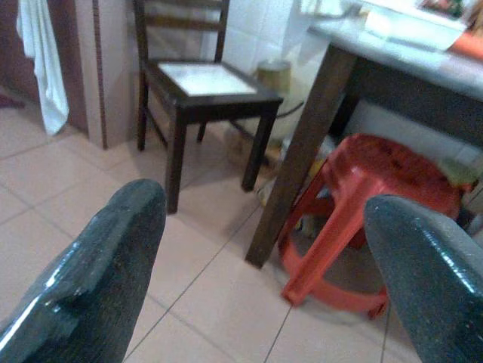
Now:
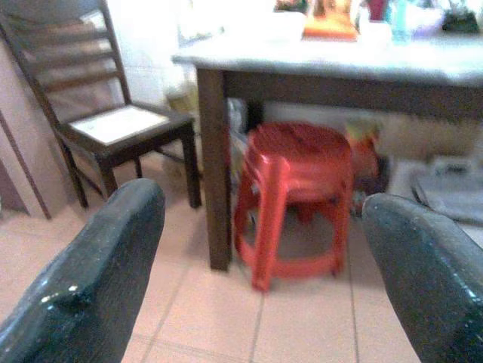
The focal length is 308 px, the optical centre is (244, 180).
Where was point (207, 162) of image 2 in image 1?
[292, 152]
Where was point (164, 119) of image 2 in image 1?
[252, 90]
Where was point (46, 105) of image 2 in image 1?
[143, 37]
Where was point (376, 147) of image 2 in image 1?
[465, 199]
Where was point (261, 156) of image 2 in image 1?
[352, 166]
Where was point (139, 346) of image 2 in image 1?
[152, 309]
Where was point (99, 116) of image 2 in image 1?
[186, 65]
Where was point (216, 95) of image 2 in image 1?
[337, 85]
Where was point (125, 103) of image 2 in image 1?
[214, 60]
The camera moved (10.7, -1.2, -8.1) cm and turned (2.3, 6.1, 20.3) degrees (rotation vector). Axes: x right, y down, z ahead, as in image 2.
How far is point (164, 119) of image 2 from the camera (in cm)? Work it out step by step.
In image 1: (252, 90)
Lens distortion: small
Without the rotation = (252, 90) rotated by (-2.3, -6.1, -20.3) degrees = (190, 111)
Parallax in x = 190 − 164 = 26 px
Pixels from centre = 190 − 244 = -54 px
Depth = (focal length × move right − pixels from centre × move ahead) / parallax = (308 × 10.7 − (-54) × (-8.1)) / 26 = (3295.6 − 437.4) / 26 = 2858.2 / 26 = 109.9 cm
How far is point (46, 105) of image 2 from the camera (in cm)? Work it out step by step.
In image 1: (143, 37)
Lens distortion: small
Without the rotation = (143, 37) rotated by (-2.3, -6.1, -20.3) degrees = (64, 96)
Parallax in x = 64 − 46 = 18 px
Pixels from centre = 64 − 244 = -180 px
Depth = (focal length × move right − pixels from centre × move ahead) / parallax = (308 × 10.7 − (-180) × (-8.1)) / 18 = (3295.6 − 1458) / 18 = 1837.6 / 18 = 102.1 cm
